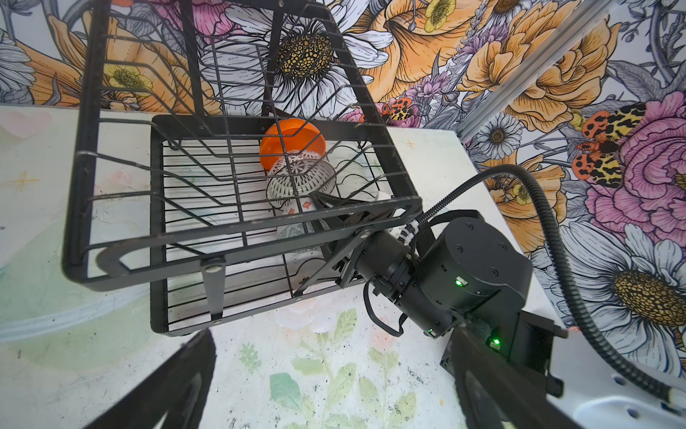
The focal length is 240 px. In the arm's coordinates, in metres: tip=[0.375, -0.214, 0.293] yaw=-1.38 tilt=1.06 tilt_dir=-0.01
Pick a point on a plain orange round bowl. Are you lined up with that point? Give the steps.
Plain orange round bowl: at (298, 134)
Spot straight below the gripper: (261, 361)
Error right in the image ≈ 0.006 m
Error up in the image ≈ 0.286 m
Image right, in the arm's axes = (cos(yaw), sin(yaw)) = (cos(-1.38), sin(-1.38)) = (0.190, -0.982)
Image up, in the arm's axes = (-sin(yaw), cos(yaw)) = (0.982, 0.190)
Move = error right × image right + error up × image up = 0.006 × (0.190, -0.982) + 0.286 × (0.982, 0.190) = (0.282, 0.048) m
New position = tip + move = (0.375, -0.214) + (0.282, 0.048) = (0.657, -0.166) m
Length of the move = √(0.282² + 0.048²) = 0.286 m
Lined up (within 0.02 m)? 0.286 ≥ 0.02, so no
